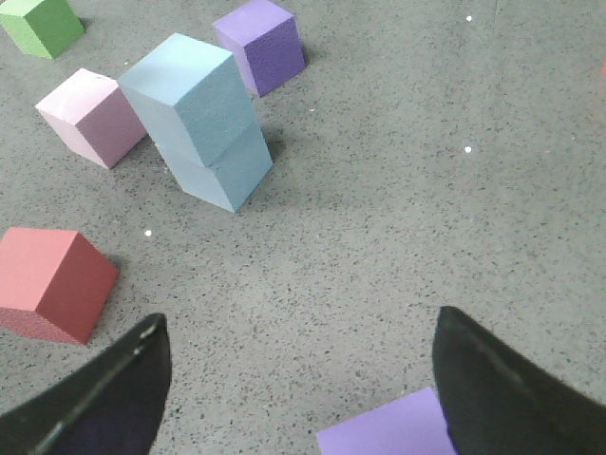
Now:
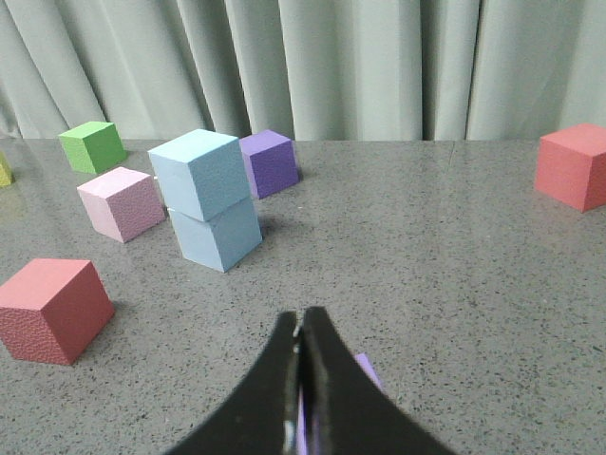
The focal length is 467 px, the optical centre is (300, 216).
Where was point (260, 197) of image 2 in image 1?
[261, 94]
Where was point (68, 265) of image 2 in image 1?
[53, 238]
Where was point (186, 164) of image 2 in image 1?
[172, 107]
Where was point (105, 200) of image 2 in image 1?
[75, 127]
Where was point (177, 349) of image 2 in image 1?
[198, 321]
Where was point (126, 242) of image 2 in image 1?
[112, 168]
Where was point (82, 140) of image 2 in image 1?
[23, 18]
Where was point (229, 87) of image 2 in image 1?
out of view
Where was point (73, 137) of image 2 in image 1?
[11, 14]
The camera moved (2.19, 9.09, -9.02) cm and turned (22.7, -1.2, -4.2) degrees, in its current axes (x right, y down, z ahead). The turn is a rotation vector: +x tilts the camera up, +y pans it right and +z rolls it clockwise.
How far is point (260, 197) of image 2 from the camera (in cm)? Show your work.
Same point in image 1: (261, 94)
Lens distortion: small
Without the rotation = (261, 94) rotated by (-22.7, 1.2, 4.2) degrees = (274, 280)
Parallax in y = 280 - 197 = 83 px
Pixels from centre = 280 - 216 = 64 px
Depth = (focal length * move down - pixels from centre * move ahead) / parallax = (467 * 9.09 - 64 * (-9.02)) / 83 = (4245.03 - (-577.28)) / 83 = 4822.31 / 83 = 58.1 cm
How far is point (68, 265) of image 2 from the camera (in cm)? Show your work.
Same point in image 1: (53, 238)
Lens distortion: small
Without the rotation = (53, 238) rotated by (-22.7, 1.2, 4.2) degrees = (34, 415)
Parallax in y = 415 - 265 = 150 px
Pixels from centre = 415 - 216 = 199 px
Depth = (focal length * move down - pixels from centre * move ahead) / parallax = (467 * 9.09 - 199 * (-9.02)) / 150 = (4245.03 - (-1794.98)) / 150 = 6040.01 / 150 = 40.3 cm
